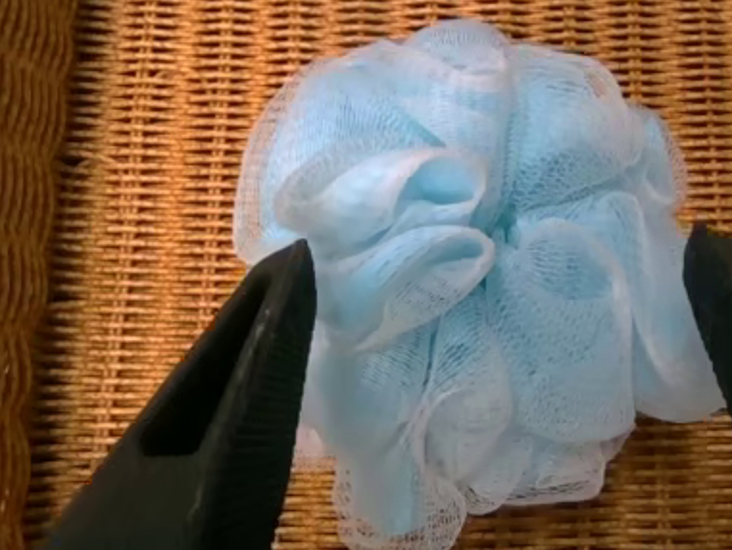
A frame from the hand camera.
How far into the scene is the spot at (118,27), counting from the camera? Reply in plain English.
About 10 inches.
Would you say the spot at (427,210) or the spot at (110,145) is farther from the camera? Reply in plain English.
The spot at (110,145).
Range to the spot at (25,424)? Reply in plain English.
Maybe 9 inches.
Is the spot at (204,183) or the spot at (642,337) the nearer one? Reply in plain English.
The spot at (642,337), by the look of it.
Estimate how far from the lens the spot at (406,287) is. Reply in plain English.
5 inches, roughly.
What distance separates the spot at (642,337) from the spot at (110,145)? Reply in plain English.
It's about 8 inches.
